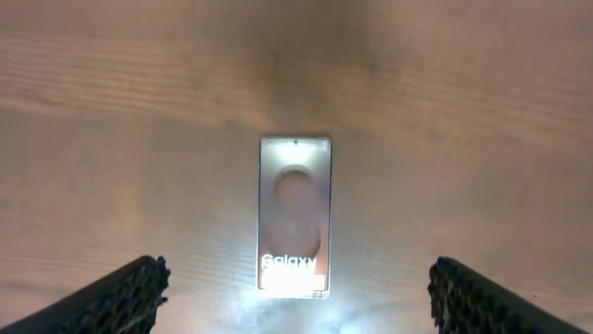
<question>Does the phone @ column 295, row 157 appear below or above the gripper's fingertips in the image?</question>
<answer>above</answer>
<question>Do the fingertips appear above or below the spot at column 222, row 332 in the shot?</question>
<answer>above</answer>
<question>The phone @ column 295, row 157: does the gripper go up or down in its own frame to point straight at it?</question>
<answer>down</answer>
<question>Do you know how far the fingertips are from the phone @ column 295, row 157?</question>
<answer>229 millimeters</answer>
